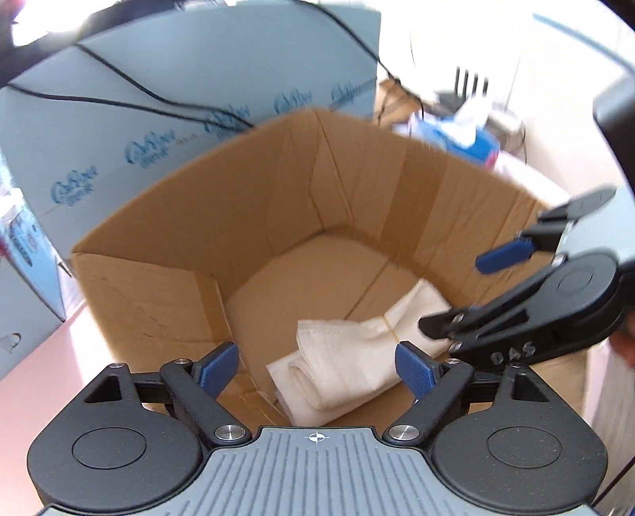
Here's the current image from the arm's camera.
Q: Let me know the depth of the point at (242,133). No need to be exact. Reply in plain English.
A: The point at (242,133) sits about 30 cm away.
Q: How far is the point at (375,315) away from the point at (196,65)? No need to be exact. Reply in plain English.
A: About 30 cm apart.
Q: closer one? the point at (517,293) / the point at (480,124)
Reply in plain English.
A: Going with the point at (517,293).
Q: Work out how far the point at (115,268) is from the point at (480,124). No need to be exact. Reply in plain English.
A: Estimated: 50 cm.
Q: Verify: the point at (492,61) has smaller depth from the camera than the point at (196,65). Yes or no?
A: no
